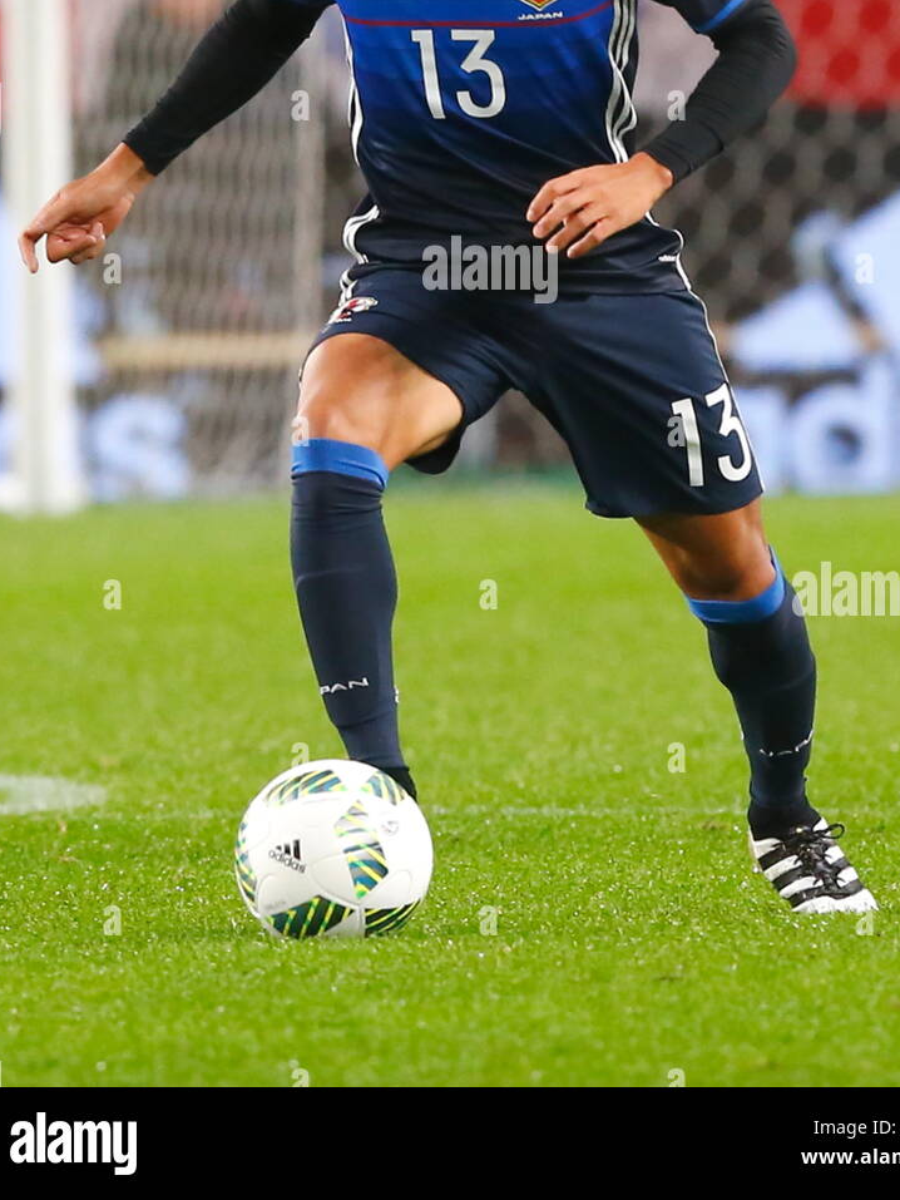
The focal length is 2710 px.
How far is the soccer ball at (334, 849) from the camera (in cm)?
372.1
